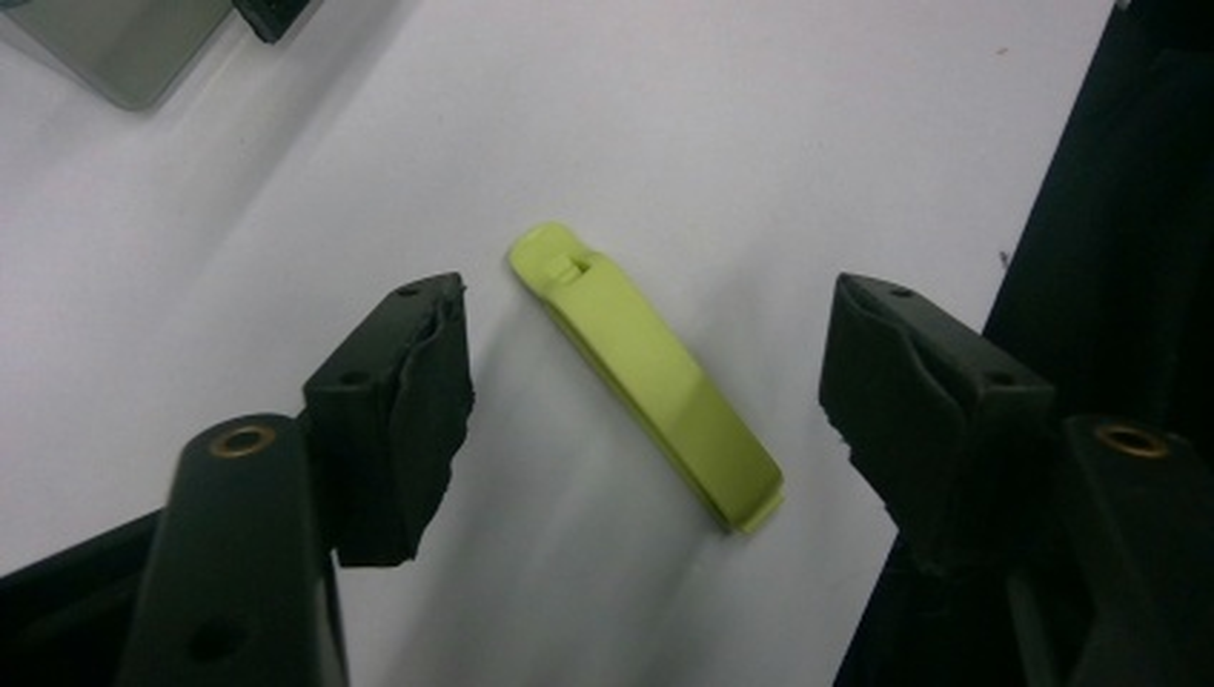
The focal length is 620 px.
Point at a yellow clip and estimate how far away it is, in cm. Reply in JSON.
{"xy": [608, 322], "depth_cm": 10.7}
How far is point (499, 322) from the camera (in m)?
0.115
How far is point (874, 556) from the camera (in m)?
0.120
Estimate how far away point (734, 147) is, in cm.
12.9
